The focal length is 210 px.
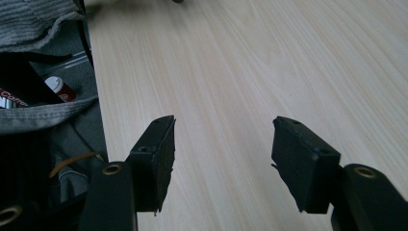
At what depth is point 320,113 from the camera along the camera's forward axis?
0.244 metres

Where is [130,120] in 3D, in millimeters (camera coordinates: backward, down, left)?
(-280, 7, 98)

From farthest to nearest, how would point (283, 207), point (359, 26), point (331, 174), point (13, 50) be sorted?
point (13, 50)
point (359, 26)
point (283, 207)
point (331, 174)

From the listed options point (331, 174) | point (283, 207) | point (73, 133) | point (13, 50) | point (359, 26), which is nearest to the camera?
point (331, 174)

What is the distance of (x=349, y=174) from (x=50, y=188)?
397 millimetres

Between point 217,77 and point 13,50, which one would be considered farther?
point 13,50

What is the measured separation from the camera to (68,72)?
3.809 ft

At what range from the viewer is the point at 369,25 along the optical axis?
0.276m

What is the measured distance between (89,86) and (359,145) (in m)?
1.190

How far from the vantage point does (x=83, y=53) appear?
1.199m

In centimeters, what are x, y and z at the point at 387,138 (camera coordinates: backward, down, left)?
(-22.3, 2.6, -19.7)

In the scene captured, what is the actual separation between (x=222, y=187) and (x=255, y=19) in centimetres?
24.3

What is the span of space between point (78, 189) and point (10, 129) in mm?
144

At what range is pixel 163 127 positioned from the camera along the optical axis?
90 millimetres

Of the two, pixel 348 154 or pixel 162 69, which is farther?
pixel 162 69

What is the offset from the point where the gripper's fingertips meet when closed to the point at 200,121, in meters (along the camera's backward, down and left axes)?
(-0.151, 0.001, 0.013)

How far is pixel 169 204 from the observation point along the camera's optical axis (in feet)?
0.763

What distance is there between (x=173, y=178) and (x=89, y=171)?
0.637ft

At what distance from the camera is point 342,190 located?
6.7 cm

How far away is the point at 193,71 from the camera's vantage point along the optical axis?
29.2 cm

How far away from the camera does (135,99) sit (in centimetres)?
29.1

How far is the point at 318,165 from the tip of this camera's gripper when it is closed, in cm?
5.3

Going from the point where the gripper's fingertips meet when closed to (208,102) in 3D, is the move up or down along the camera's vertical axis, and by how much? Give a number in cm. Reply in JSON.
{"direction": "up", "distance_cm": 2.3}

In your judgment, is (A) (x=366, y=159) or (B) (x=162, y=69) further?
(B) (x=162, y=69)

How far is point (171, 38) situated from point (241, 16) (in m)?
0.110

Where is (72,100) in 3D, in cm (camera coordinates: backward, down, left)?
(-108.7, -7.7, 68.5)

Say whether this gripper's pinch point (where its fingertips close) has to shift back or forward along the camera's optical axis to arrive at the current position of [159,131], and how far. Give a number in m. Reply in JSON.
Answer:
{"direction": "back", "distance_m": 0.026}
